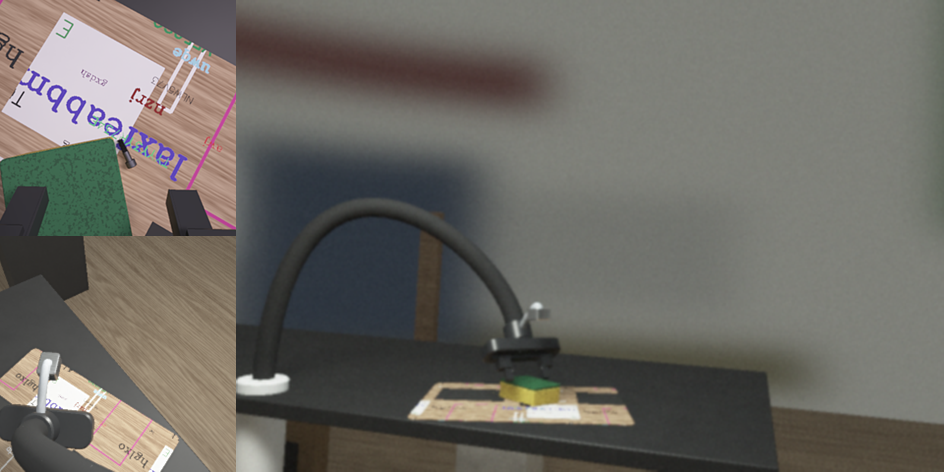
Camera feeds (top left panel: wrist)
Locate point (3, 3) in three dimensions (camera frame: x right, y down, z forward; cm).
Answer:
(-9.2, -9.2, 16.2)

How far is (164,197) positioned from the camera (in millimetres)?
156

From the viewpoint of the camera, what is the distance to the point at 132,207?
0.510 ft

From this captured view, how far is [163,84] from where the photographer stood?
16.2cm

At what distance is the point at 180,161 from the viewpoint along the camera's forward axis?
0.158m

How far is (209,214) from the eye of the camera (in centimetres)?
15.6

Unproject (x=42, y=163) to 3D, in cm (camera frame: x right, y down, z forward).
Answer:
(-4.3, 2.6, 12.0)

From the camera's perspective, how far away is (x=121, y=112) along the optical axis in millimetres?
159

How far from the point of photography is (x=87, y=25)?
163 millimetres

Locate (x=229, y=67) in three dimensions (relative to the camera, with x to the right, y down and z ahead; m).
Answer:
(0.087, -0.039, 0.164)

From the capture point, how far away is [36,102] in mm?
158

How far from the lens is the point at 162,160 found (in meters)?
0.158
